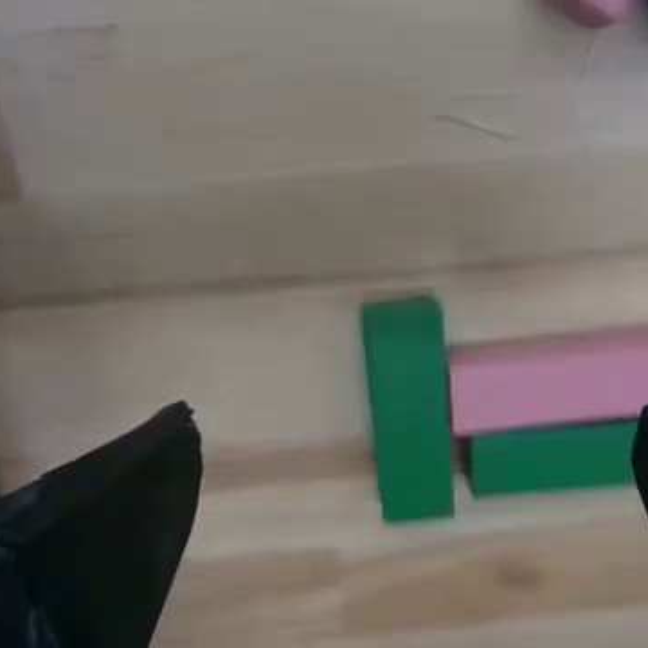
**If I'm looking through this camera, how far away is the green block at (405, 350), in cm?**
Approx. 18 cm.

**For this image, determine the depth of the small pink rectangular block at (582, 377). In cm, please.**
Approx. 18 cm.

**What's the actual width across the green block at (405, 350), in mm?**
Approx. 24 mm.

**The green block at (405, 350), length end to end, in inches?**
Approx. 3 in.

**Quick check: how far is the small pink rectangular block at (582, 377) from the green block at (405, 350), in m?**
Approx. 0.06 m.

